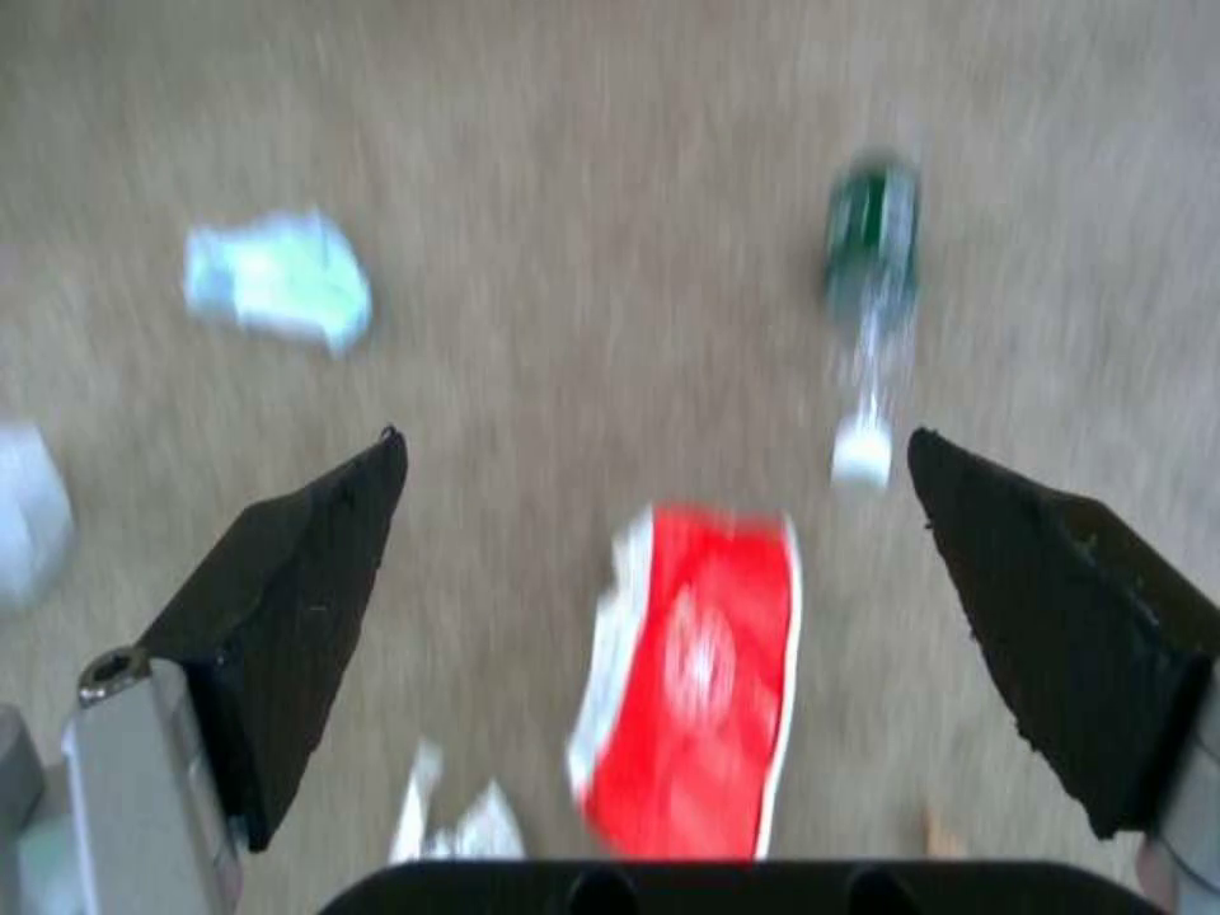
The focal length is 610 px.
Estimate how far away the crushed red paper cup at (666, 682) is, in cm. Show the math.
Real span ≈ 9.5 cm
Opposite edges: (590, 672), (791, 699)
Apparent span = √((791 - 590)² + (699 - 672)²) = 203 px
Distance = focal length × real span / apparent span = 610 × 9.5 / 203 = 28.5 cm
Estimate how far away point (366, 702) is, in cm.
31.9
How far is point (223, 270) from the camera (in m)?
0.375
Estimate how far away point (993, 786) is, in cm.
30.6
